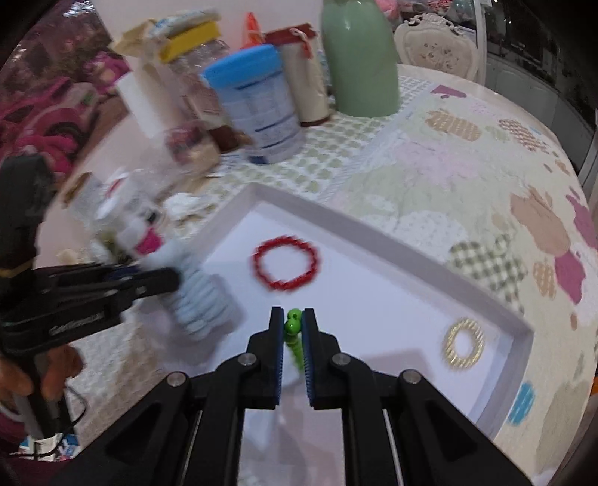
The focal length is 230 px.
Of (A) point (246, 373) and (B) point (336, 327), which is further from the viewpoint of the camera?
(B) point (336, 327)

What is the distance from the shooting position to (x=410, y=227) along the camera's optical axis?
0.692 ft

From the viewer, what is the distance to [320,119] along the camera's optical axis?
346mm

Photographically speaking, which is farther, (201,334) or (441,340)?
(201,334)

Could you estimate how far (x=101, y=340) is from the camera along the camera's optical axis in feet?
0.804

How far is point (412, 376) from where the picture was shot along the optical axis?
0.207 feet

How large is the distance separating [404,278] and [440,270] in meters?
0.037

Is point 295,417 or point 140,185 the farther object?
point 140,185

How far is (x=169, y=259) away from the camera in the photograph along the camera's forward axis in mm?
167

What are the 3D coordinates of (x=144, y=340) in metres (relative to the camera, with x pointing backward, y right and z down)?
(-0.227, -0.178, 0.104)

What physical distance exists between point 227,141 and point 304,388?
1.303 feet

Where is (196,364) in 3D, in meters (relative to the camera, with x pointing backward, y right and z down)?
(-0.196, -0.091, 0.108)

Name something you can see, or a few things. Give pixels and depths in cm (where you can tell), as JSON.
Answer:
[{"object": "towel", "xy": [202, 295], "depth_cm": 17.8}, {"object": "green beads", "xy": [292, 330], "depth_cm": 11.8}, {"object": "red bracelet", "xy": [285, 267]}, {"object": "gold ring", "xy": [464, 344]}]

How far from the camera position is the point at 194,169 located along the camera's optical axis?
0.331m

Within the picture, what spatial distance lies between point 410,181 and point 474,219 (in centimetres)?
9.2

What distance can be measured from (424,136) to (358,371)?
1.181ft

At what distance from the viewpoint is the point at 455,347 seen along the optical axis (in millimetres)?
139

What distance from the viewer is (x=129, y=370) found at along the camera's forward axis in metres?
0.210
